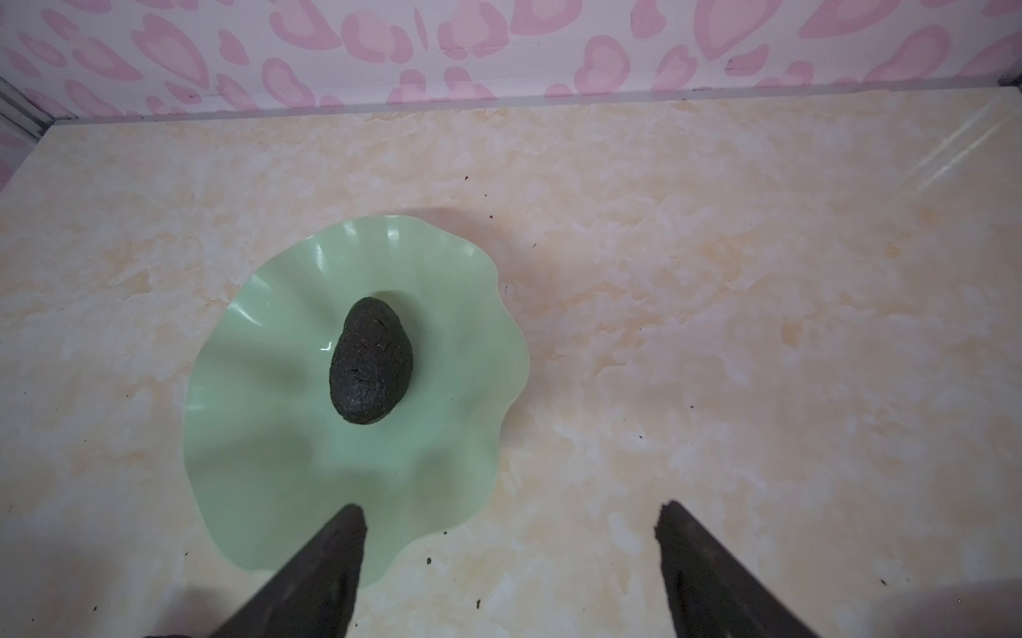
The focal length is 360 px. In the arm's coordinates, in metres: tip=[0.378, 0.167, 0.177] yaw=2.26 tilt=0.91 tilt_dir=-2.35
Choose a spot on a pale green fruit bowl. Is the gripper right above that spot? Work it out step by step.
Pale green fruit bowl: at (278, 461)
Where the gripper would land: (535, 506)
Gap right in the picture ≈ -0.173 m
Gap up in the picture ≈ 0.029 m
Picture right, in the arm's axes = (cos(yaw), sin(yaw)) = (cos(2.26), sin(2.26)) = (-0.636, 0.772)
Picture up, in the arm's axes = (-sin(yaw), cos(yaw)) = (-0.772, -0.636)
Move = gap right · picture right + gap up · picture up = -0.173 · (-0.636, 0.772) + 0.029 · (-0.772, -0.636) = (0.088, -0.152) m
Target = tip + move = (0.378, 0.167) + (0.088, -0.152) = (0.466, 0.015) m
Distance to move = √(0.088² + (-0.152)²) = 0.176 m
Lined up (within 0.02 m)? 0.176 ≥ 0.02, so no
